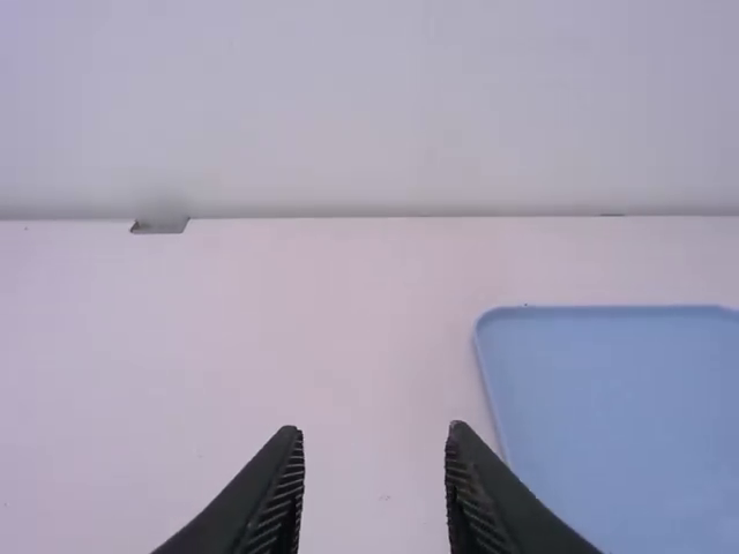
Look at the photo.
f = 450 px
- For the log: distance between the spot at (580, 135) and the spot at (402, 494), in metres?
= 0.440
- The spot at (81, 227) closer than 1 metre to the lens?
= yes
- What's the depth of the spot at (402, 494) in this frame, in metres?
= 0.303
